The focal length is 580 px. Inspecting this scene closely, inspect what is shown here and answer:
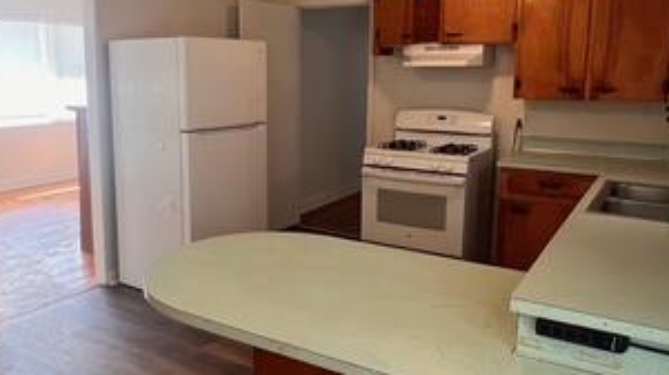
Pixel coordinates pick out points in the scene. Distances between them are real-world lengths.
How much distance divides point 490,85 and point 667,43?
1149 mm

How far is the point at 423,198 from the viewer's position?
391 cm

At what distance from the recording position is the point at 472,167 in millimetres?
3922

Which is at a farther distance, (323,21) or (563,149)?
(323,21)

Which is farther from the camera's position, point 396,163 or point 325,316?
point 396,163

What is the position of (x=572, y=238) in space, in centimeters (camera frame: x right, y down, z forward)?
(78, 16, 199)

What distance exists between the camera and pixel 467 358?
1409mm

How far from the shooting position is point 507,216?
12.3 feet

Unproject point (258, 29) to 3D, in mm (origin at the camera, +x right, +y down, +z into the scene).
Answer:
(-597, -1241, 4493)

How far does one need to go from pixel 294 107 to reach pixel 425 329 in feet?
11.9

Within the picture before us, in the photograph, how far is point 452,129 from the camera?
4.35 metres

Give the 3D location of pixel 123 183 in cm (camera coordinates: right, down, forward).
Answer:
(-139, -3, 378)

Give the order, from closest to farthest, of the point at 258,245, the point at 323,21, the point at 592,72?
the point at 258,245, the point at 592,72, the point at 323,21

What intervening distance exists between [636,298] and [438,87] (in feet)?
10.6

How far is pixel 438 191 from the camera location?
3.84m

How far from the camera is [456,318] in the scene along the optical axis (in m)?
1.61

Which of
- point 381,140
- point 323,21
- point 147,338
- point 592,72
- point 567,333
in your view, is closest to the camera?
point 567,333

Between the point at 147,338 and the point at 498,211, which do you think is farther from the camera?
the point at 498,211

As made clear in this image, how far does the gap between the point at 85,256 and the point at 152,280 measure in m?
2.85

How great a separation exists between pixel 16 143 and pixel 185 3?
3.61m

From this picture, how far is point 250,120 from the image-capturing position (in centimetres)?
399

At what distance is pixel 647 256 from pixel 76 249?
4.02 metres

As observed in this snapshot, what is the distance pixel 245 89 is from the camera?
3894 mm
